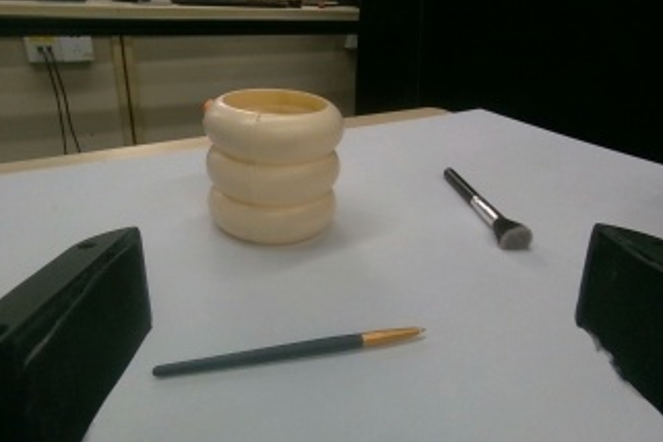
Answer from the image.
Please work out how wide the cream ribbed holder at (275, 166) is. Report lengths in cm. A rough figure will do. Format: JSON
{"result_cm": 10}
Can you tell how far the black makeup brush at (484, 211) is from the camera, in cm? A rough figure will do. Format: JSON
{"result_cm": 40}
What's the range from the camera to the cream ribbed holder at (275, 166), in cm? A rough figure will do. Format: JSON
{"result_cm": 31}
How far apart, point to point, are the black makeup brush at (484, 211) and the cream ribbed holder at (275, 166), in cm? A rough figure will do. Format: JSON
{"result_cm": 20}
